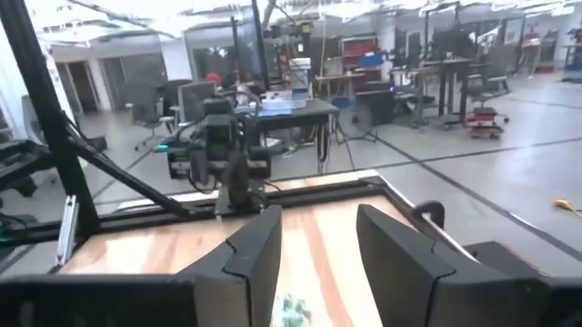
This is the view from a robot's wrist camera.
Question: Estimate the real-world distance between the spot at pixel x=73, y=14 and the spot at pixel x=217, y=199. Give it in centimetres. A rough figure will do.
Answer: The distance is about 455cm.

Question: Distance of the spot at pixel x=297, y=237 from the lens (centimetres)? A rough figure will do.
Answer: I'd estimate 62cm.

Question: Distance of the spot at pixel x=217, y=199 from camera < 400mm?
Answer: no

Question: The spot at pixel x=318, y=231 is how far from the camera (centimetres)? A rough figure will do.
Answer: About 64cm from the camera.

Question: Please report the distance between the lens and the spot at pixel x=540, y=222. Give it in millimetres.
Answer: Approximately 2099mm.

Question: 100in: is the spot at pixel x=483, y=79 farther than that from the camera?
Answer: yes

